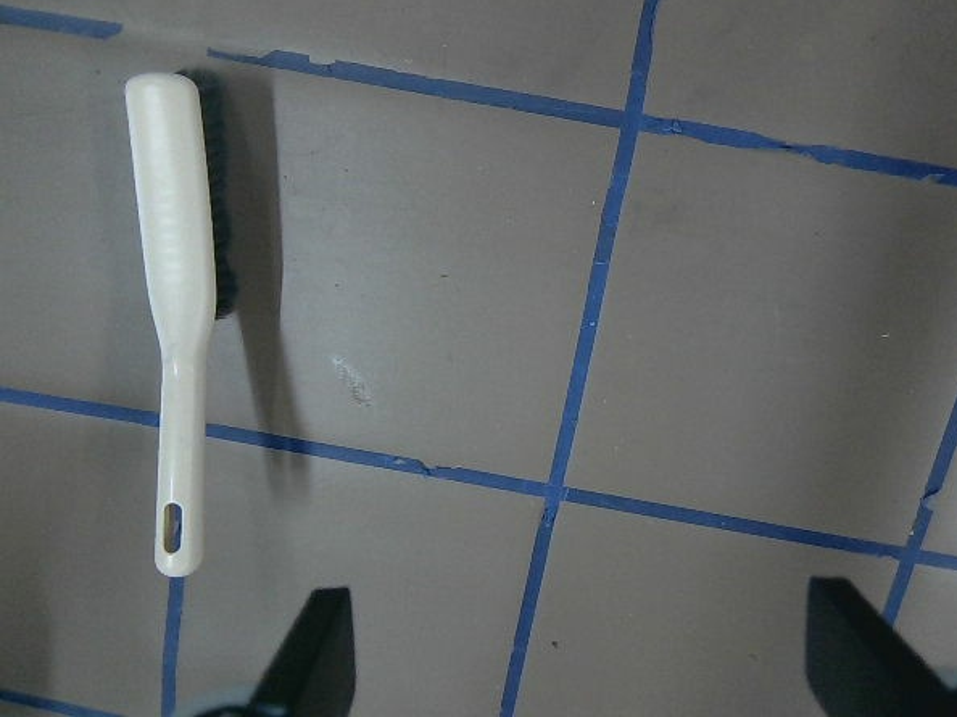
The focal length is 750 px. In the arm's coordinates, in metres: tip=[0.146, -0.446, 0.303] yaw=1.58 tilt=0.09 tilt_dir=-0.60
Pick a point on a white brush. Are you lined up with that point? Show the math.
White brush: pixel (176, 297)
Spot straight below the gripper: (563, 331)
Error right in the picture ≈ -0.218 m
Error up in the picture ≈ 0.033 m
Picture right, in the arm's axes = (cos(yaw), sin(yaw)) = (cos(1.58), sin(1.58)) = (-0.009, 1.000)
Picture up, in the arm's axes = (-sin(yaw), cos(yaw)) = (-1.000, -0.009)
Move = error right × picture right + error up × picture up = -0.218 × (-0.009, 1.000) + 0.033 × (-1.000, -0.009) = (-0.031, -0.218) m
Target = tip + move = (0.146, -0.446) + (-0.031, -0.218) = (0.115, -0.664) m
Length of the move = √((-0.031)² + (-0.218)²) = 0.220 m
Lined up (within 0.02 m)? 0.220 ≥ 0.02, so no
